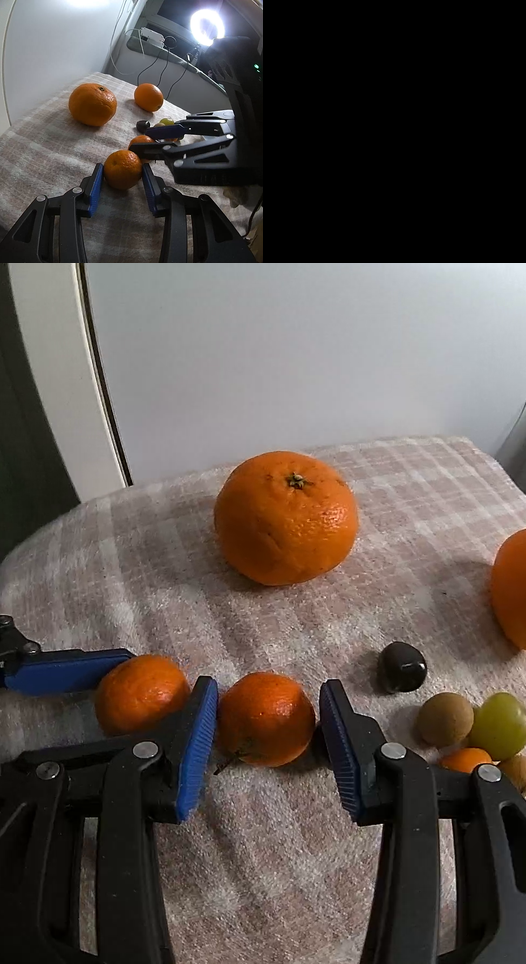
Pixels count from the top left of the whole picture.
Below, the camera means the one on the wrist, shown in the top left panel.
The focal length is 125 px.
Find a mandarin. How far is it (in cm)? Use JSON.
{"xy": [122, 169], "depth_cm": 10.9}
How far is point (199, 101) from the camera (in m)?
0.640
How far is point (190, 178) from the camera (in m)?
0.071
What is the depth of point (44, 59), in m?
0.158
